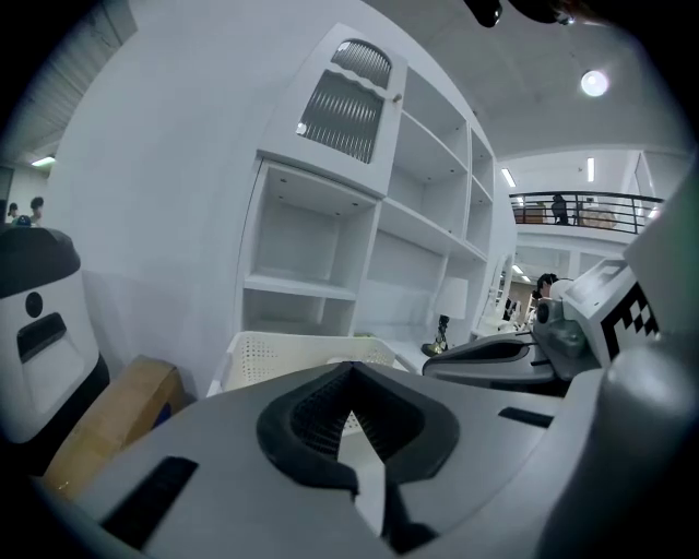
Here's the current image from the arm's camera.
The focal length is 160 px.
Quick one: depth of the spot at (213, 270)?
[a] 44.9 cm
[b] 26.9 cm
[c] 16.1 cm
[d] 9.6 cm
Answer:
b
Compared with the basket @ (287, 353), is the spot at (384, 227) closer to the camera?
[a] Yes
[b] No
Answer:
b
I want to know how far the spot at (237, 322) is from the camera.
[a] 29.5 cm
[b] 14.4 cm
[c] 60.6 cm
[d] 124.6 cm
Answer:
a
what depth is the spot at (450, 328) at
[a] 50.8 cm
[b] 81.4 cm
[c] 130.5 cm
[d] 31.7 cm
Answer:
b
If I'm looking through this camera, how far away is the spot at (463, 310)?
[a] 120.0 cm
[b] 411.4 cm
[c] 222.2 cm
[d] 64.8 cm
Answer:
d
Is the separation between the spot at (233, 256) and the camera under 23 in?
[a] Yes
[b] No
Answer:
a
